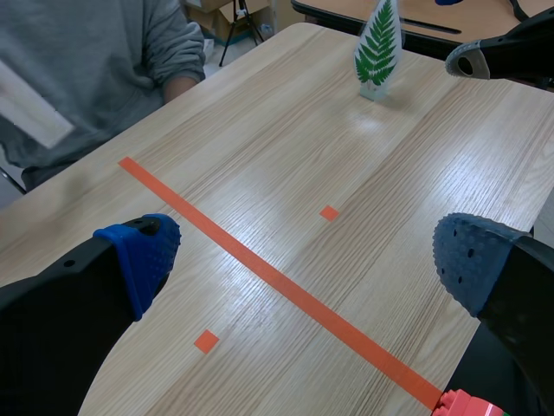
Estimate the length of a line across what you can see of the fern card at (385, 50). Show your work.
True size ≈ 7.6 cm
Edges: (358, 41), (401, 56)
Apparent size = √((401 − 358)² + (56 − 41)²) = 46 px
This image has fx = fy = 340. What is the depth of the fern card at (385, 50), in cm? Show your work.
Depth = focal length × true size / apparent size = 340 × 7.6 / 46 = 56.2 cm
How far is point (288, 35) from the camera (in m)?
0.750
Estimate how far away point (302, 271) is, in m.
0.403
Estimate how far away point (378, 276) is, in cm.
39.0
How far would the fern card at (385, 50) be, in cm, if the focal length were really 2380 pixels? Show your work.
Depth = focal length × true size / apparent size = 2380 × 7.6 / 46 = 393.2 cm
